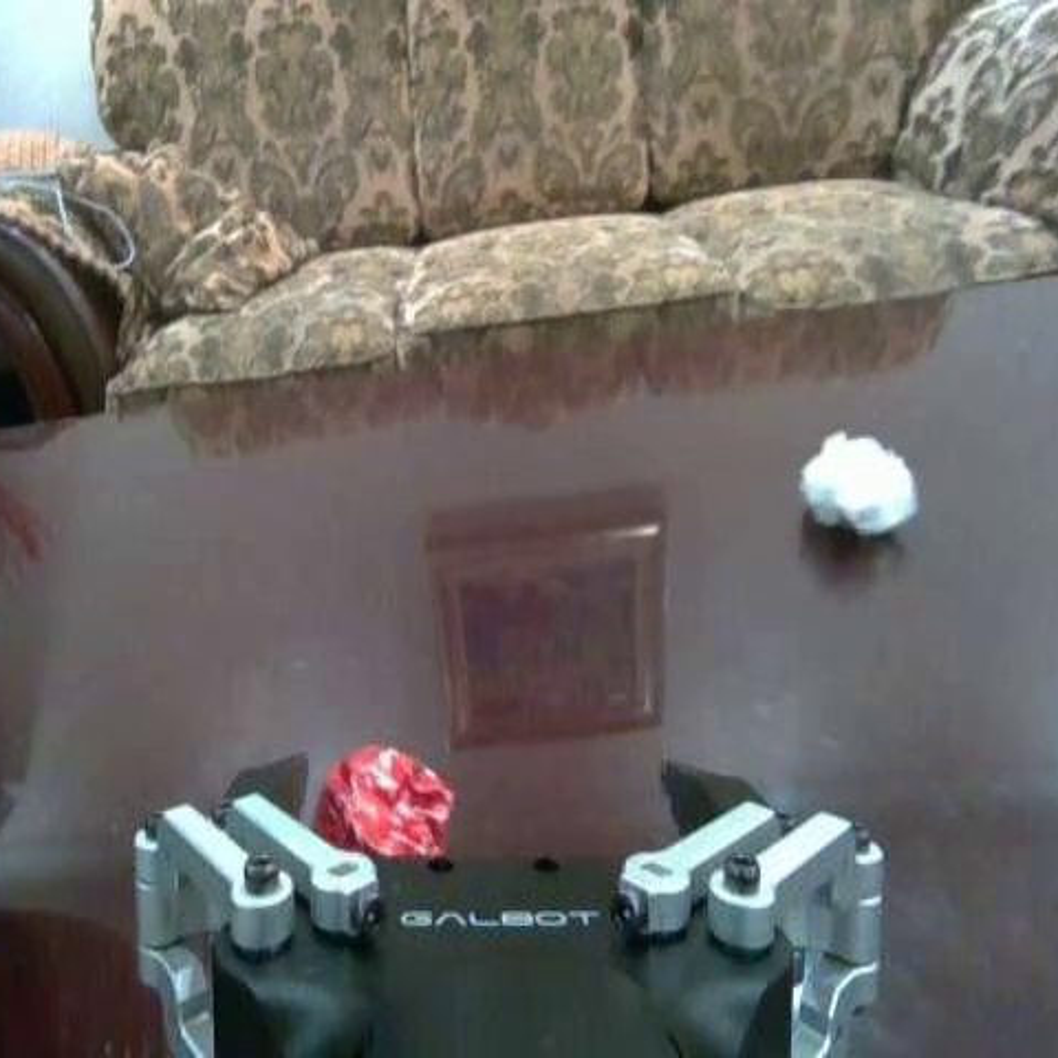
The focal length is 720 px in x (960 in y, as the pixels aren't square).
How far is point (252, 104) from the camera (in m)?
1.621
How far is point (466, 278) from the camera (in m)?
1.251
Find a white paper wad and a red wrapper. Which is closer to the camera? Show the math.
White paper wad: at (858, 483), depth ≈ 46.2 cm
Red wrapper: at (389, 801), depth ≈ 28.6 cm
Comparison: 28.6 < 46.2
Closer: red wrapper
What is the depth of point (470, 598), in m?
0.471
